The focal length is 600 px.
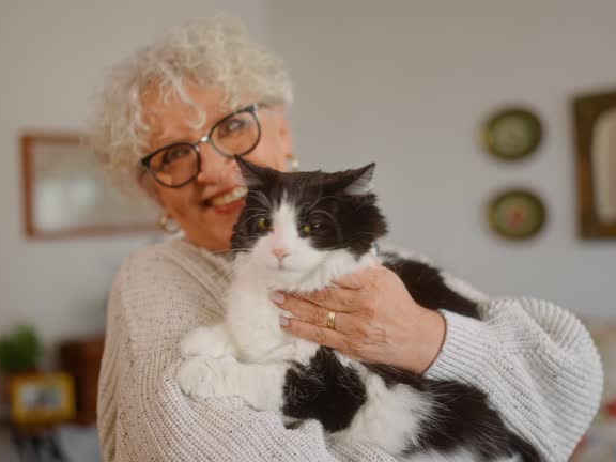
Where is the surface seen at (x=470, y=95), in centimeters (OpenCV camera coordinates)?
(103, -86, 380)

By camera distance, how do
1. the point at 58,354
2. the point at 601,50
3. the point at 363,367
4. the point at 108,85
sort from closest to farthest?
the point at 363,367 < the point at 108,85 < the point at 601,50 < the point at 58,354

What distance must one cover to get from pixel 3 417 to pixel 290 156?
9.15ft

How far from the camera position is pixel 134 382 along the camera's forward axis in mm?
1037

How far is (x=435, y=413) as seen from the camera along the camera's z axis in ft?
3.29

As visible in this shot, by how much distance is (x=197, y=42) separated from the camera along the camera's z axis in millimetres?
1414

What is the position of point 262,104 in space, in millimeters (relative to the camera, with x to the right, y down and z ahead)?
(-111, -310, 1467)

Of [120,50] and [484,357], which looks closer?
[484,357]

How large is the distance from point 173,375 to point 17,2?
3521mm

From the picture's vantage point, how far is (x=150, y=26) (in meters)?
4.30

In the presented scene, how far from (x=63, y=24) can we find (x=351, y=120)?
2030 millimetres

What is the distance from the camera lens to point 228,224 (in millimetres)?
1392

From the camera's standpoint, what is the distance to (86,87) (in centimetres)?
399

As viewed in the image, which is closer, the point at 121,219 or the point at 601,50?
the point at 601,50

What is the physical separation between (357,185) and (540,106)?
290 cm

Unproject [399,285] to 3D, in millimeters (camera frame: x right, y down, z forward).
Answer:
(160, 94, 1042)

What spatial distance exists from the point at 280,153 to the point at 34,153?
2866mm

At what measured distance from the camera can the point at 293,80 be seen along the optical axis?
4686 mm

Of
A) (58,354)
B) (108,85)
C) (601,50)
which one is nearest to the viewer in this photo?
(108,85)

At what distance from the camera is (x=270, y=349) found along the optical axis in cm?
102

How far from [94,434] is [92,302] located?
982mm

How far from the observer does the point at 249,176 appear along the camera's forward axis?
1.04 m

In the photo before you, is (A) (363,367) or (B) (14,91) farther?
(B) (14,91)
